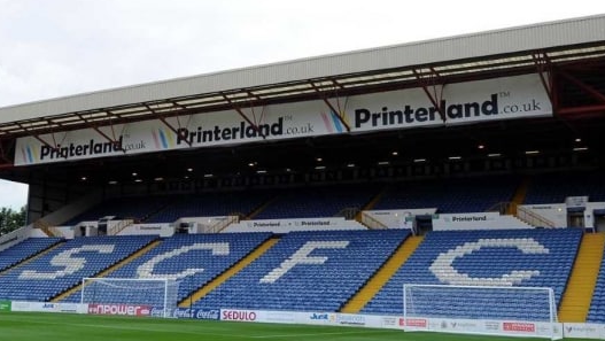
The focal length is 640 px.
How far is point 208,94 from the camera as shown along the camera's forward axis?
32029mm

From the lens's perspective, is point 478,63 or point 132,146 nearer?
point 478,63

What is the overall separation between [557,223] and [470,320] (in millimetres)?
11564

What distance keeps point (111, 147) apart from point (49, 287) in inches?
350

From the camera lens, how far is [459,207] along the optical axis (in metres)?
36.8

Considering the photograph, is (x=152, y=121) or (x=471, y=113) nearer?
(x=471, y=113)

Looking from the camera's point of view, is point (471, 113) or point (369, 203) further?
point (369, 203)

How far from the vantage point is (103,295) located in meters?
35.2

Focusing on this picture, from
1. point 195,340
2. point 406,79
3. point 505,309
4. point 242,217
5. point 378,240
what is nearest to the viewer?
point 195,340

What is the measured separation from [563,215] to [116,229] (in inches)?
1189

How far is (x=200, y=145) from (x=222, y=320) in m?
10.5

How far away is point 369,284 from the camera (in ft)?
101

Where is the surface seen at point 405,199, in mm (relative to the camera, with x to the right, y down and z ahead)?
(6435, 1790, 39659)

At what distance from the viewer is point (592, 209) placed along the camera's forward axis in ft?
106

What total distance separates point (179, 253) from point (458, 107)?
19.7 m

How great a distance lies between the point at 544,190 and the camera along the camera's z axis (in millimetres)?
36081

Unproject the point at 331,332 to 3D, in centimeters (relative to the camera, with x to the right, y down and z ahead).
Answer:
(102, 573, 2250)

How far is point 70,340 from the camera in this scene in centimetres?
1669

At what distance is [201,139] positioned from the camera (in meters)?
35.3

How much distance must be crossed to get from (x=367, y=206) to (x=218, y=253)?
977 centimetres

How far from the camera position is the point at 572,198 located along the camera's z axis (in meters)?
33.4

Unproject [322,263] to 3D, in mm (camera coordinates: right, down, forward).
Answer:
(1051, 4981, 34143)

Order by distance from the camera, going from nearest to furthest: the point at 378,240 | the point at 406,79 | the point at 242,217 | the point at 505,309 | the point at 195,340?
the point at 195,340 < the point at 505,309 < the point at 406,79 < the point at 378,240 < the point at 242,217
